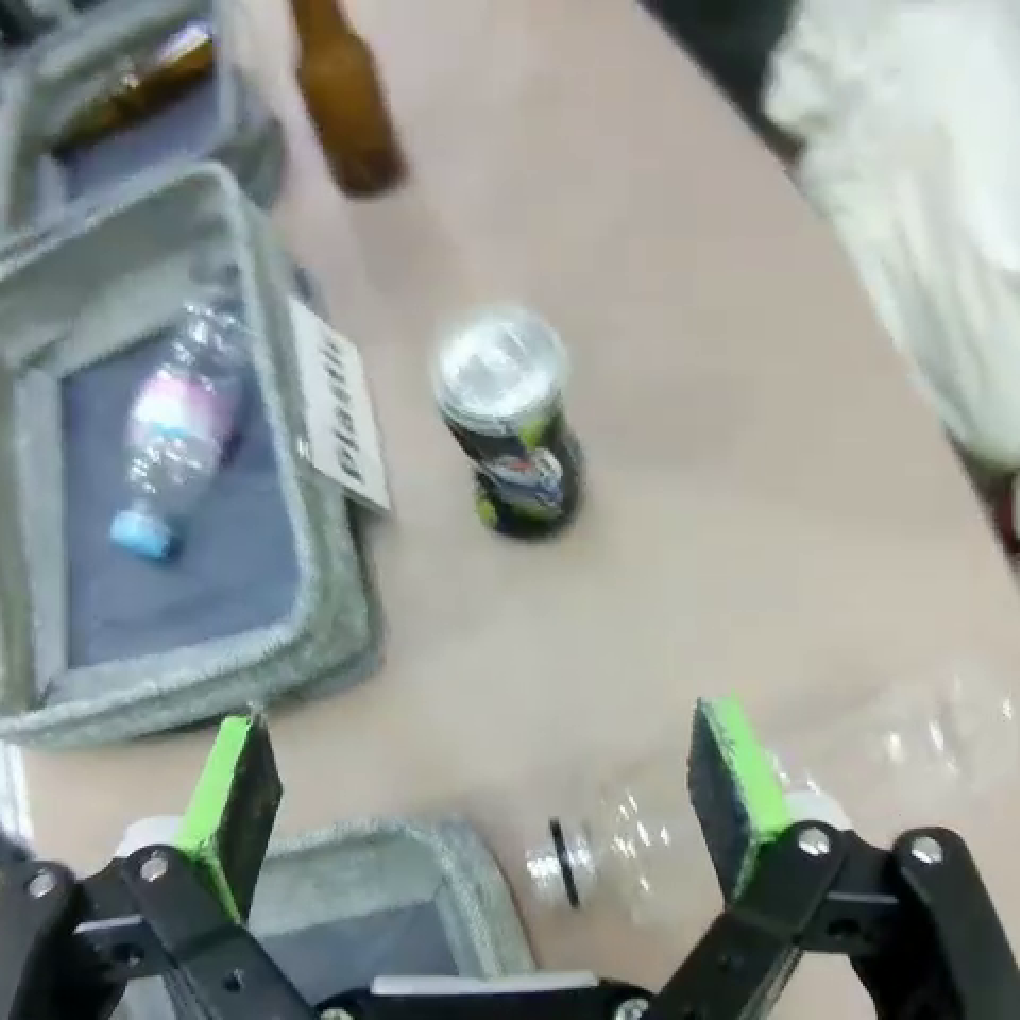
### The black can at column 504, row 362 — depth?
It's about 30.4 cm away.

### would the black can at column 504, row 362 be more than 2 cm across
yep

